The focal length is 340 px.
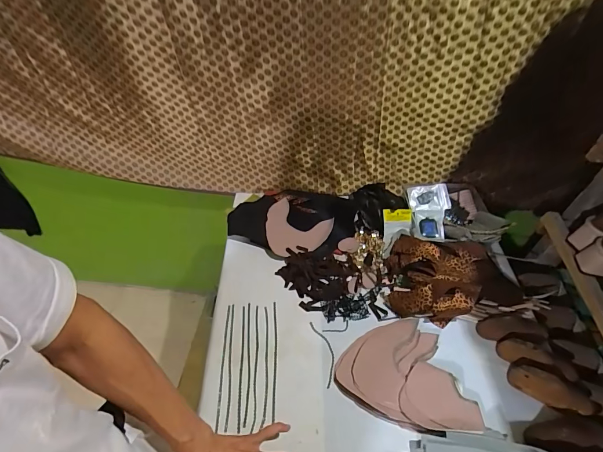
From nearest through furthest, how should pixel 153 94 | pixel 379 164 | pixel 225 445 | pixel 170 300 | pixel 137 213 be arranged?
pixel 225 445 < pixel 153 94 < pixel 379 164 < pixel 137 213 < pixel 170 300

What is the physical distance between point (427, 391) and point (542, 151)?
0.683 meters

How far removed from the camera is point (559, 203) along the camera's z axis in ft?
3.401

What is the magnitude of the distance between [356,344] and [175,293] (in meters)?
1.185

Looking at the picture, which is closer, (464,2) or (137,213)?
(464,2)

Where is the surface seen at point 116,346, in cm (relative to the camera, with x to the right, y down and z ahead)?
(-20.3, 13.3, 36.5)

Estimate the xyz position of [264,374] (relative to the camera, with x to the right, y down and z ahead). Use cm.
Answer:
(-7.2, 28.6, 64.3)

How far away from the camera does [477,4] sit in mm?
671

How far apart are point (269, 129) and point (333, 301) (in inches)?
19.78

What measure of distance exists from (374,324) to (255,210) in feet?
1.320

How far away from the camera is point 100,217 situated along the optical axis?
1305mm

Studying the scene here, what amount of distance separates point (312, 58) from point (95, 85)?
57.0 centimetres

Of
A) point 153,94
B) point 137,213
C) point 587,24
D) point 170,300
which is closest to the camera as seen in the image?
point 587,24

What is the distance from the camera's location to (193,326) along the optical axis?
1537mm

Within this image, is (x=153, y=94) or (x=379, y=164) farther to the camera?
(x=379, y=164)

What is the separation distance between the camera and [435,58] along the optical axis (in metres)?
0.758

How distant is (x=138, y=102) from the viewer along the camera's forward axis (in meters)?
0.893

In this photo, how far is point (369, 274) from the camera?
782mm

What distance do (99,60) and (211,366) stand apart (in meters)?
0.767

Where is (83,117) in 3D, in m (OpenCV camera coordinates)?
(-0.619, -0.308, 0.955)

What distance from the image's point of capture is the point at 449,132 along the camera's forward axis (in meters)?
0.894

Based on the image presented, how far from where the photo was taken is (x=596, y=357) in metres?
0.724

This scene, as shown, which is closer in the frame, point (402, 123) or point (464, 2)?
point (464, 2)
